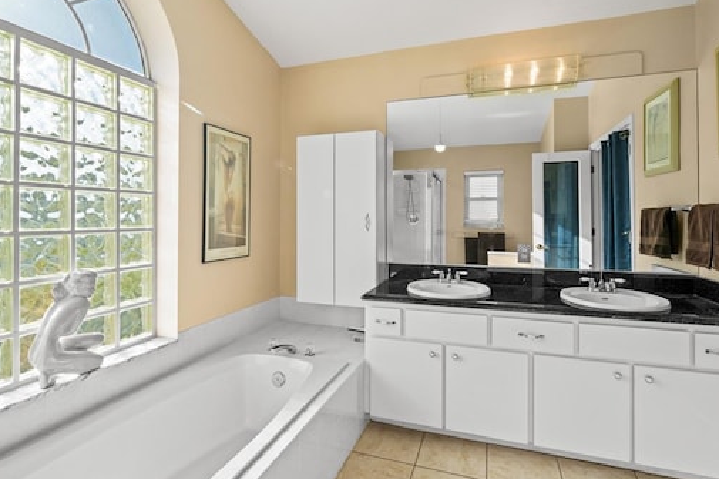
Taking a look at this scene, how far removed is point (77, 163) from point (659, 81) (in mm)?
3158

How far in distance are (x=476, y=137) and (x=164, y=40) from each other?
195cm

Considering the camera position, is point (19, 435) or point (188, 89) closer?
point (19, 435)

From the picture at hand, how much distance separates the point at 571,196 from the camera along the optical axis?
2.25m

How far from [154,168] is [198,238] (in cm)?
47

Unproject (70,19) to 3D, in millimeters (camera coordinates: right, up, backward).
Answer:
(-1358, 1045, -1805)

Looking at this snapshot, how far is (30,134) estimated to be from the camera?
1.65 meters

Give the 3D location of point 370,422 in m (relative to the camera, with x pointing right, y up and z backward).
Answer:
(0.08, -1.10, -2.34)

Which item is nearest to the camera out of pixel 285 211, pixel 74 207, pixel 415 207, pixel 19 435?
pixel 19 435

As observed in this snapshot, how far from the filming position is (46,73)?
171 cm

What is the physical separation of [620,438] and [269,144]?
9.29ft

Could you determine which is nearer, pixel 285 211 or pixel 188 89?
pixel 188 89

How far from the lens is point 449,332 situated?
2.06m

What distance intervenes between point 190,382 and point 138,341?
382 millimetres

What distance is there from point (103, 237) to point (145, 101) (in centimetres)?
79

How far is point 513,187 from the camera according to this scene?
2.36m

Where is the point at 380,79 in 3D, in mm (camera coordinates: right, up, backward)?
(167, 1195, -2712)

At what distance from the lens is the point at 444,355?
81.6 inches

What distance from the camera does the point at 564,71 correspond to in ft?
7.34

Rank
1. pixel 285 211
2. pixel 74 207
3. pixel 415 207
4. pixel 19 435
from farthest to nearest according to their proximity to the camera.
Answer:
pixel 285 211
pixel 415 207
pixel 74 207
pixel 19 435

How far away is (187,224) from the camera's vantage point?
7.47ft

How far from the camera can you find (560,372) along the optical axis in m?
1.85

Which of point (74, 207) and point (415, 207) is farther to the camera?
point (415, 207)
